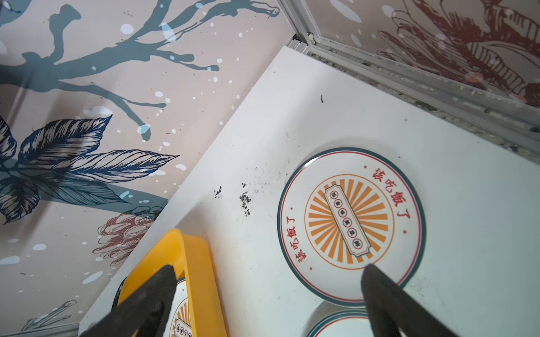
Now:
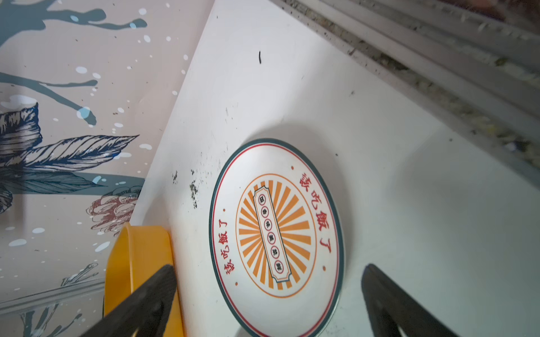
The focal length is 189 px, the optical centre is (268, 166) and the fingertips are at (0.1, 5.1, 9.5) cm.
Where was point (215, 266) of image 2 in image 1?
[287, 256]
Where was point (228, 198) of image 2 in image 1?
[296, 198]
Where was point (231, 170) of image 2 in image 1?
[301, 174]
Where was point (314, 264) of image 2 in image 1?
[393, 233]
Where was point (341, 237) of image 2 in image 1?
[421, 204]
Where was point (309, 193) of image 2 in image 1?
[382, 182]
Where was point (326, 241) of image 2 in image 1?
[404, 212]
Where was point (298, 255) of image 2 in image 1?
[377, 230]
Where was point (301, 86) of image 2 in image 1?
[362, 116]
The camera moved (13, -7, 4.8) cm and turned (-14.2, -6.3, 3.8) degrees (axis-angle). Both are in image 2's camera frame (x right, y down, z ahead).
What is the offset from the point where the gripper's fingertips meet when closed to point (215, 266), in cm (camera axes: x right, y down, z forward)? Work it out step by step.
Match in image 1: (287, 256)
Lens distortion: small
With the camera's turn undone = (287, 256) rotated by (14.2, 6.3, -3.8) degrees = (310, 203)
Parallax in x = 310 - 215 = 95 px
Pixels from centre = 310 - 268 = 42 px
Depth = (focal length · move right - pixels from centre · move ahead) / parallax = (189 · 13 - 42 · 4.8) / 95 = (2457 - 201.6) / 95 = 2255.4 / 95 = 23.7 cm
Right of the camera ≈ -6.6 cm
Down from the camera ≈ 11.8 cm
From the fingertips = (right, down, depth) - fingertips = (-6.6, 11.8, 23.7) - (0.1, 5.1, 9.5) = (-6.7, 6.7, 14.2) cm
Between the fingers? no
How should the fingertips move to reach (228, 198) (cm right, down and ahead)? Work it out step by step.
Match in image 1: (296, 198)
Lens distortion: small
With the camera's turn undone = (296, 198) rotated by (14.2, 6.3, -3.8) degrees = (318, 148)
Parallax in x = 318 - 228 = 90 px
Pixels from centre = 318 - 268 = 50 px
Depth = (focal length · move right - pixels from centre · move ahead) / parallax = (189 · 13 - 50 · 4.8) / 90 = (2457 - 240) / 90 = 2217 / 90 = 24.6 cm
Right of the camera ≈ -5.2 cm
Down from the camera ≈ 3.9 cm
From the fingertips = (right, down, depth) - fingertips = (-5.2, 3.9, 24.6) - (0.1, 5.1, 9.5) = (-5.3, -1.2, 15.1) cm
Between the fingers? no
